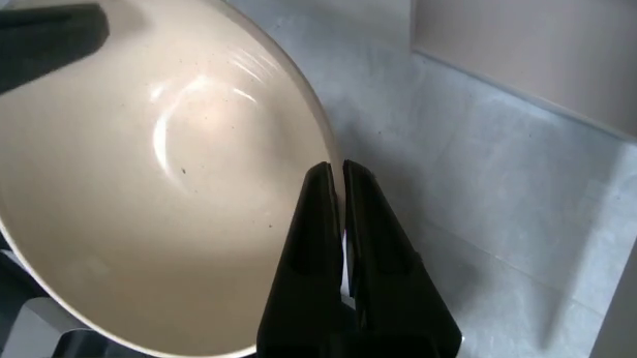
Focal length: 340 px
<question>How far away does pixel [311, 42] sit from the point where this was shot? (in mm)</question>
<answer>Approx. 697mm.</answer>
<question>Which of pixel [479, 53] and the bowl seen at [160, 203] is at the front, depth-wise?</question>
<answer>The bowl seen at [160, 203].</answer>
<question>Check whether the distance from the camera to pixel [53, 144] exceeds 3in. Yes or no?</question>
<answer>Yes.</answer>
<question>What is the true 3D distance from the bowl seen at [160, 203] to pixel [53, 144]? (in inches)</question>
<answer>Approx. 2.1in.</answer>
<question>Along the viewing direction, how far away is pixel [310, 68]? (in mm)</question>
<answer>Approx. 702mm.</answer>
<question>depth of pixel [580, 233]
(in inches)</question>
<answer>Approx. 22.7in.</answer>
